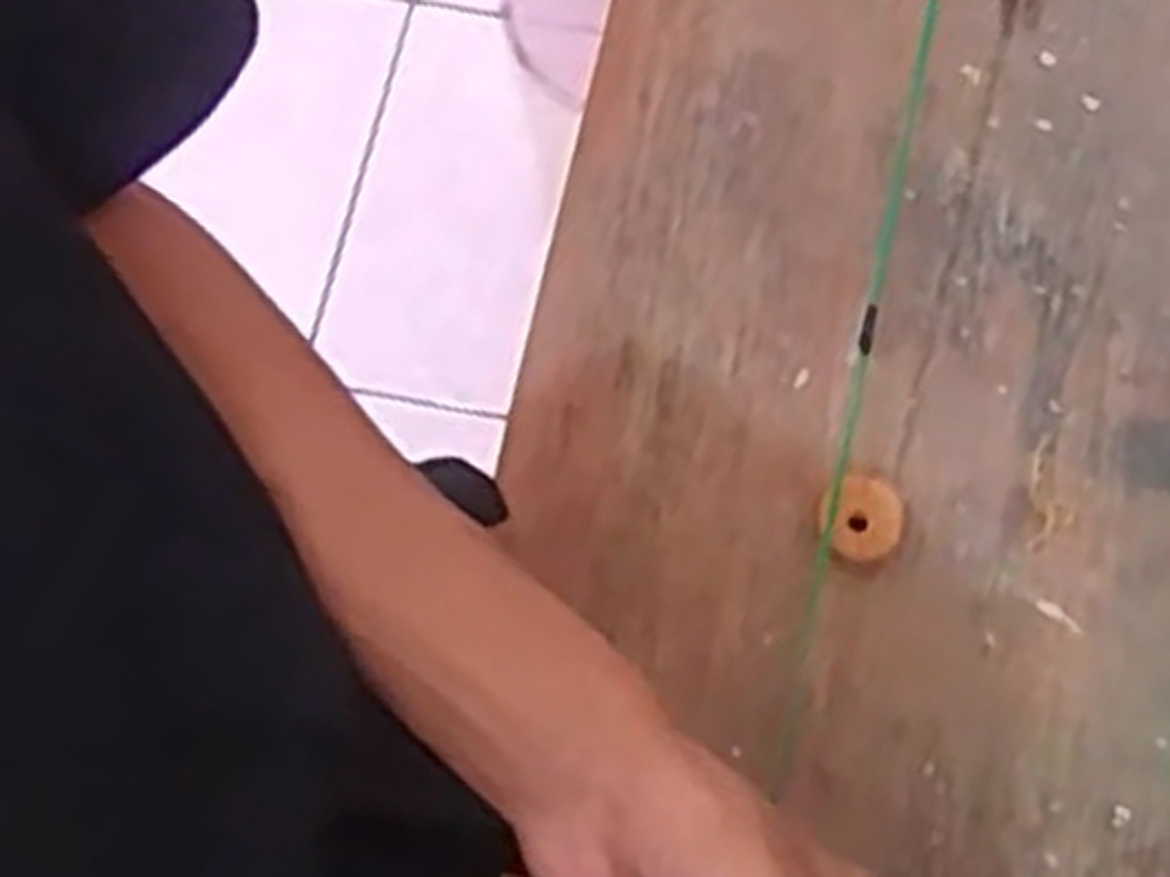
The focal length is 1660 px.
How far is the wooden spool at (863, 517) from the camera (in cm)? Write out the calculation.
Edges: (864, 470), (864, 565)
True size ≈ 3.8 cm
Apparent size = 565 - 470 = 95 px
Depth = focal length · true size / apparent size = 1660 · 3.8 / 95 = 66.4 cm
